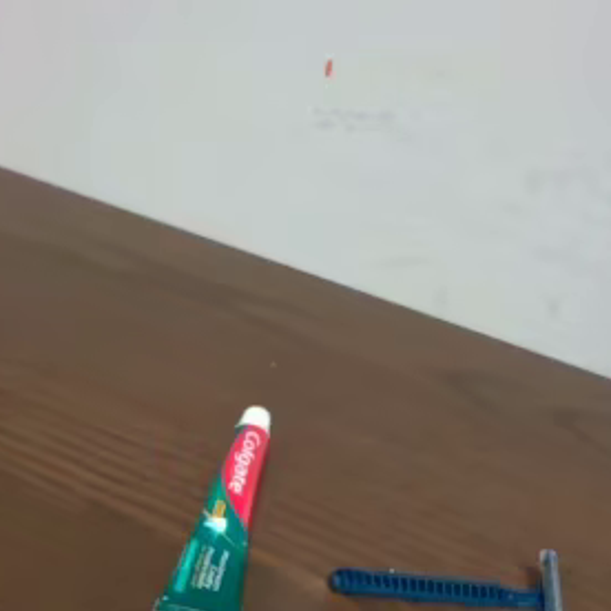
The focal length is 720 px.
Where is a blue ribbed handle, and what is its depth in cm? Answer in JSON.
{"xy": [350, 583], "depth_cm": 33.1}
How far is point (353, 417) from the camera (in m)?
0.460
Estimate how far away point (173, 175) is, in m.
0.627
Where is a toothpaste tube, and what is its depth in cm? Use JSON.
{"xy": [198, 598], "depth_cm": 29.6}
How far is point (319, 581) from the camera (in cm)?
33.4
